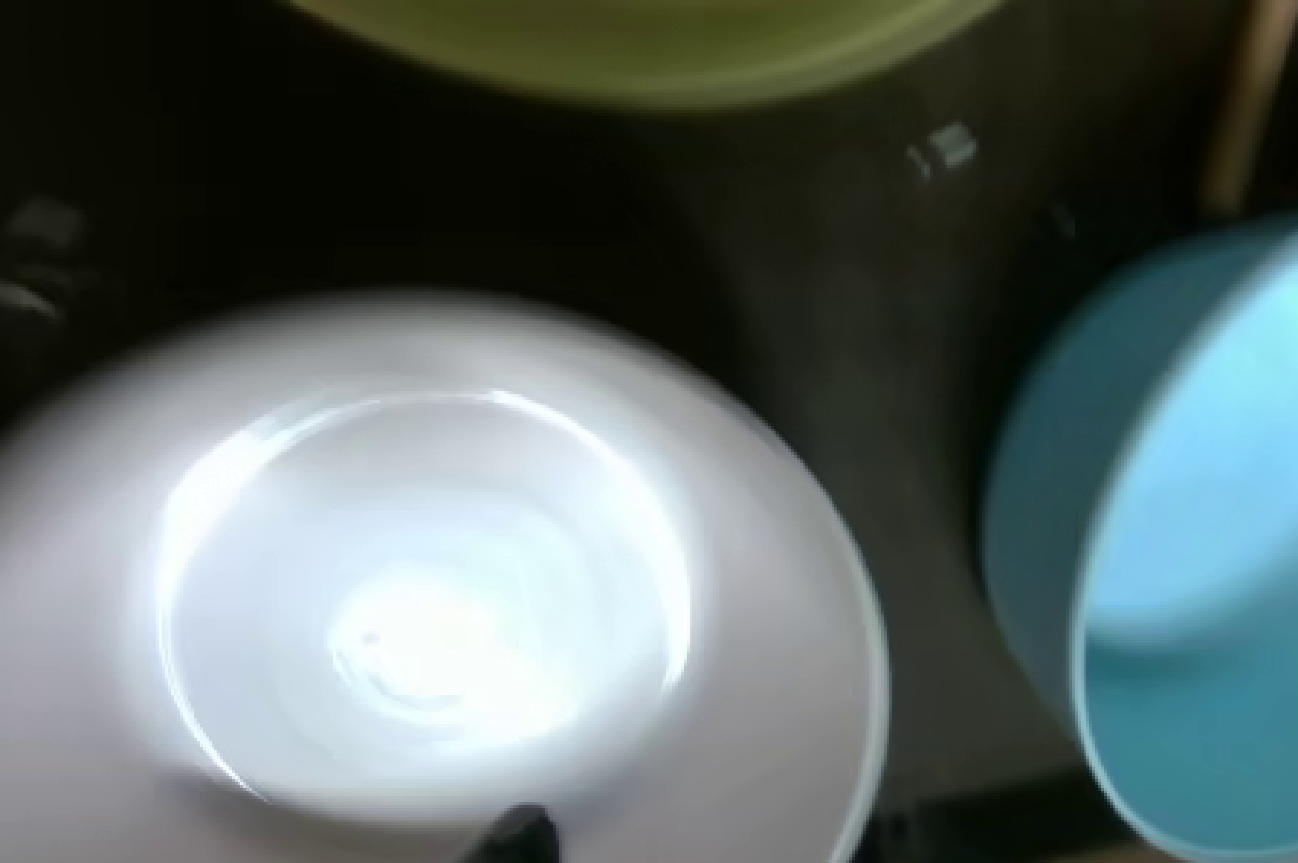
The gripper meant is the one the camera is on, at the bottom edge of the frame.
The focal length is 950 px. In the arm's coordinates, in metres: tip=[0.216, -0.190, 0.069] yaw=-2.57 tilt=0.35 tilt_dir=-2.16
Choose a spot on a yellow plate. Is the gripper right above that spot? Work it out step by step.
Yellow plate: at (618, 53)
Going straight down, the gripper lands at: (571, 599)
Error right in the image ~ 0.009 m
Error up in the image ~ 0.083 m
Image right, in the arm's axes = (cos(yaw), sin(yaw)) = (cos(-2.57), sin(-2.57)) = (-0.841, -0.541)
Image up, in the arm's axes = (-sin(yaw), cos(yaw)) = (0.541, -0.841)
Move = error right * image right + error up * image up = 0.009 * (-0.841, -0.541) + 0.083 * (0.541, -0.841) = (0.037, -0.075) m
New position = tip + move = (0.216, -0.190) + (0.037, -0.075) = (0.253, -0.265) m
Length of the move = sqrt(0.037**2 + (-0.075)**2) = 0.084 m
Lined up (within 0.02 m)? 0.084 >= 0.02, so no
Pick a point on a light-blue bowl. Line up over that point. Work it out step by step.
Light-blue bowl: at (1293, 635)
Going straight down, the gripper lands at: (571, 599)
Error right in the image ~ 0.158 m
Error up in the image ~ -0.026 m
Image right, in the arm's axes = (cos(yaw), sin(yaw)) = (cos(-2.57), sin(-2.57)) = (-0.841, -0.541)
Image up, in the arm's axes = (-sin(yaw), cos(yaw)) = (0.541, -0.841)
Move = error right * image right + error up * image up = 0.158 * (-0.841, -0.541) + (-0.026) * (0.541, -0.841) = (-0.147, -0.064) m
New position = tip + move = (0.216, -0.190) + (-0.147, -0.064) = (0.069, -0.254) m
Length of the move = sqrt((-0.147)**2 + (-0.064)**2) = 0.160 m
Already lined up (within 0.02 m)? 0.160 >= 0.02, so no
